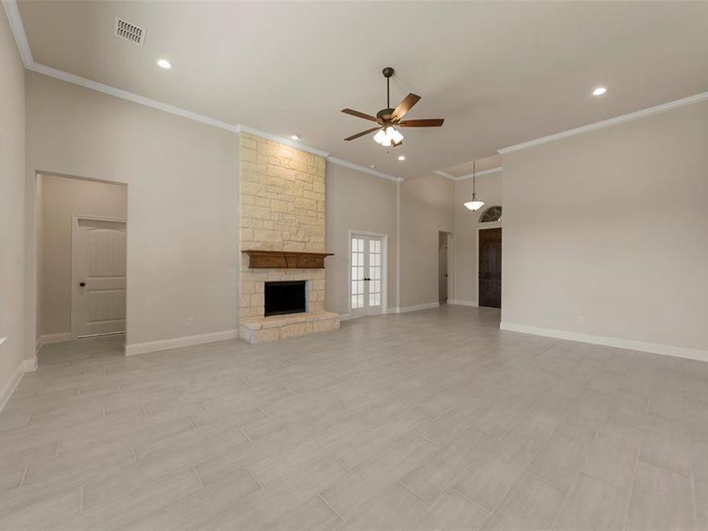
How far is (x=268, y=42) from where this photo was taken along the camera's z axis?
3151 millimetres

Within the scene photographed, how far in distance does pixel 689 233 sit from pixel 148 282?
755cm

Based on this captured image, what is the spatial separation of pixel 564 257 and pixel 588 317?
1029 mm

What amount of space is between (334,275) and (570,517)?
5601mm

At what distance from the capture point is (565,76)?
3.71 metres

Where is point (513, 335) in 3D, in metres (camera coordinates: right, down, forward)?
(2.82, 1.25, 5.50)

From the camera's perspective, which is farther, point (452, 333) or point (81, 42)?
point (452, 333)

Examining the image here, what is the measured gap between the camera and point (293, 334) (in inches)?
208

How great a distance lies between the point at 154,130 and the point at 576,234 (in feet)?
22.4

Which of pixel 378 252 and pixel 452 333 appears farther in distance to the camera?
pixel 378 252

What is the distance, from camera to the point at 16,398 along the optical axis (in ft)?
8.89

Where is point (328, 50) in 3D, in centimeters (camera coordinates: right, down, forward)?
(-28, -229, 327)

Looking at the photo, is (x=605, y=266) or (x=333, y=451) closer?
(x=333, y=451)

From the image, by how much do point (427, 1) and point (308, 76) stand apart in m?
1.58

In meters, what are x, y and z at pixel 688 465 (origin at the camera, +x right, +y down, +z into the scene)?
(2.07, 1.24, 1.95)

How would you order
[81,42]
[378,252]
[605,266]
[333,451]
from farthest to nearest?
[378,252], [605,266], [81,42], [333,451]

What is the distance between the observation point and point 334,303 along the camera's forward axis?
6.81 m

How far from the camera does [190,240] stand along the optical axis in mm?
4654

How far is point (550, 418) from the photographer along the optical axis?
2.53 m

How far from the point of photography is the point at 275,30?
2989 millimetres

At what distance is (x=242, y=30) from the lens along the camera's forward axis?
2.99 m

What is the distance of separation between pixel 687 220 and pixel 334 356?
5183mm

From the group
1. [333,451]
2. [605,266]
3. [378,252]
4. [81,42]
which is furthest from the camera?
[378,252]
